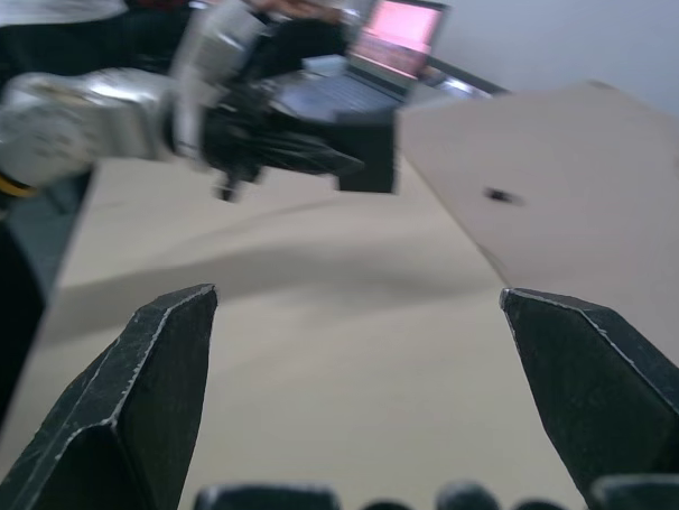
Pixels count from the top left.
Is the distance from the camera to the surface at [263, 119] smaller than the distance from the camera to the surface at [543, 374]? No.
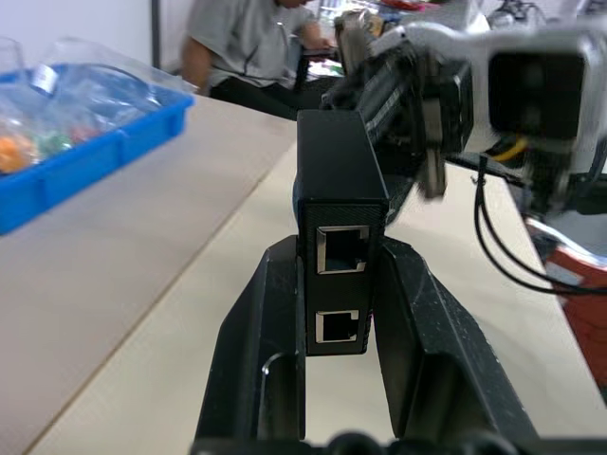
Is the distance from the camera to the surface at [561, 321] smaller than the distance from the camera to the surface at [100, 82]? Yes.
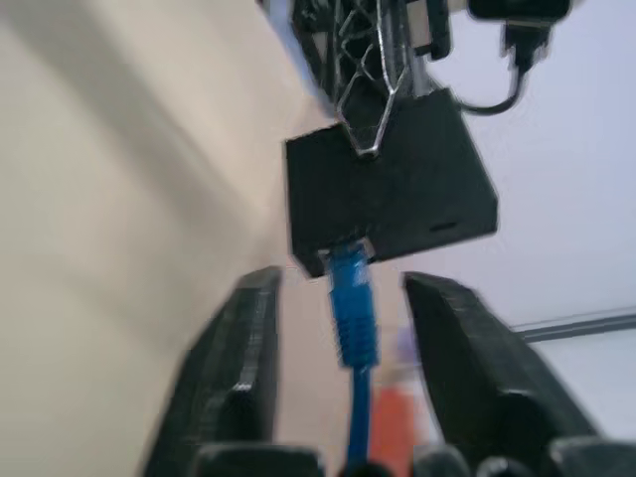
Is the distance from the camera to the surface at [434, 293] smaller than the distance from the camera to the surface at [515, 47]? Yes.
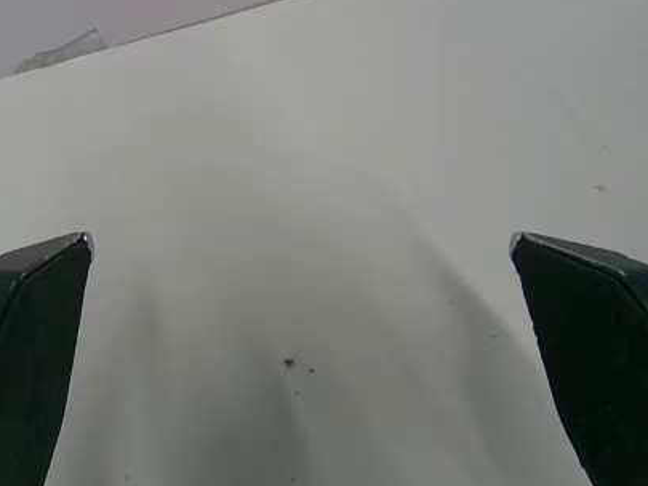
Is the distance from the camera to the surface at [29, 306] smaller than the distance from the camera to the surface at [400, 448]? Yes.
